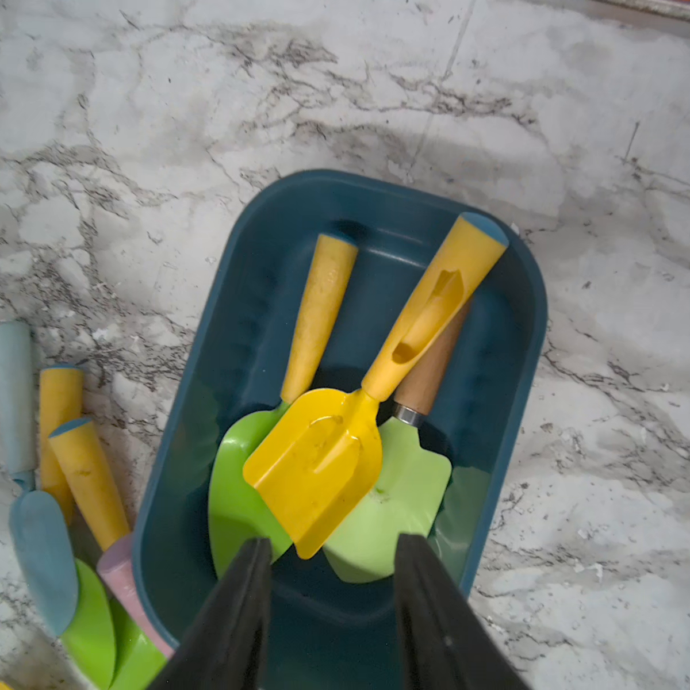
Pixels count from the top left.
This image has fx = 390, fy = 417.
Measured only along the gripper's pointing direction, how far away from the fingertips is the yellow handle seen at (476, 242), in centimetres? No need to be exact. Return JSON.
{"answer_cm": 12}
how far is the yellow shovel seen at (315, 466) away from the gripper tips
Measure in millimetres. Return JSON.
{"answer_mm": 122}
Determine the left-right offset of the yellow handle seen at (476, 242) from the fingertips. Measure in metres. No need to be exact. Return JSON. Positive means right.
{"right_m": 0.07}
